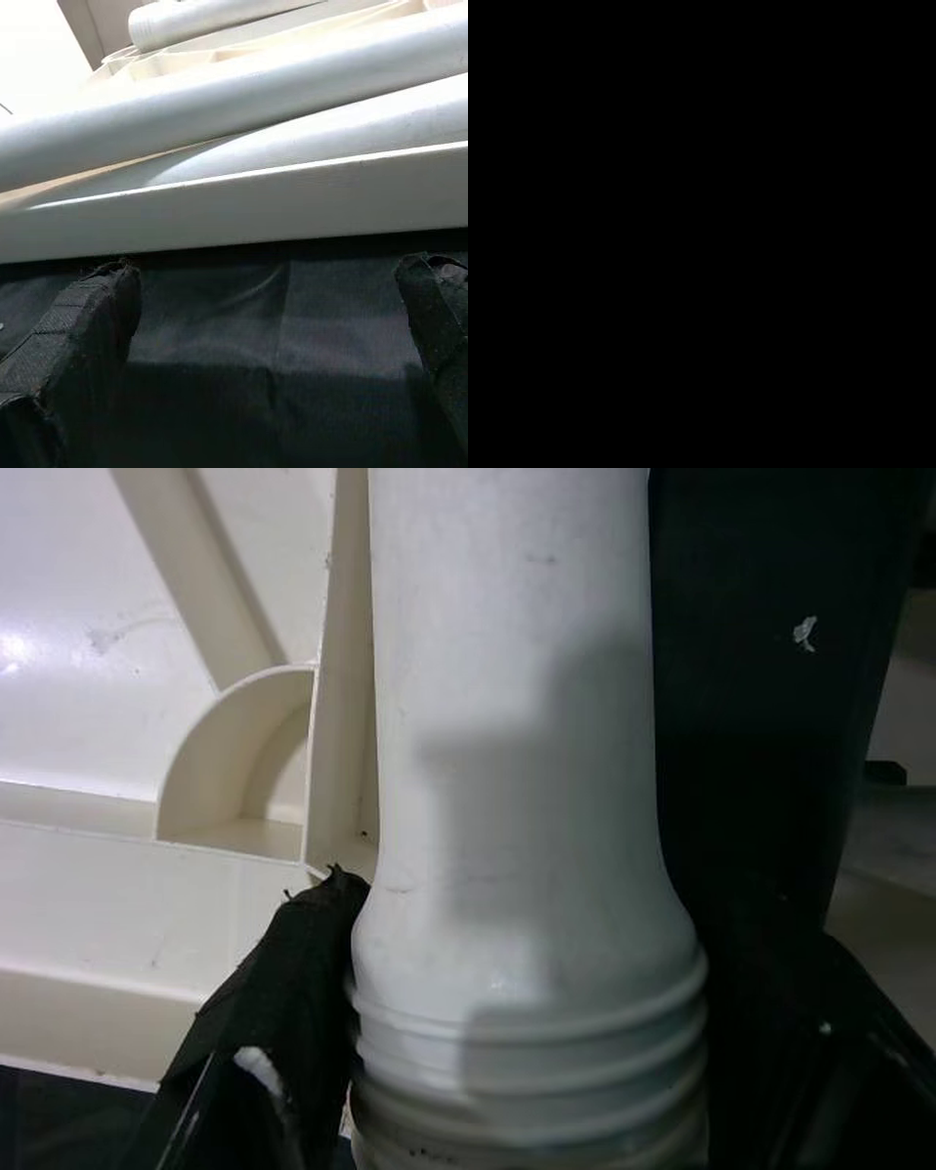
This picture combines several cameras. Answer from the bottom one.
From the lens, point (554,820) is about 68 millimetres away.
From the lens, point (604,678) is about 69 millimetres away.
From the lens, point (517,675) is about 68 millimetres away.
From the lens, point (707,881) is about 83 millimetres away.
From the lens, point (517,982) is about 66 millimetres away.
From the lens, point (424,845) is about 71 millimetres away.
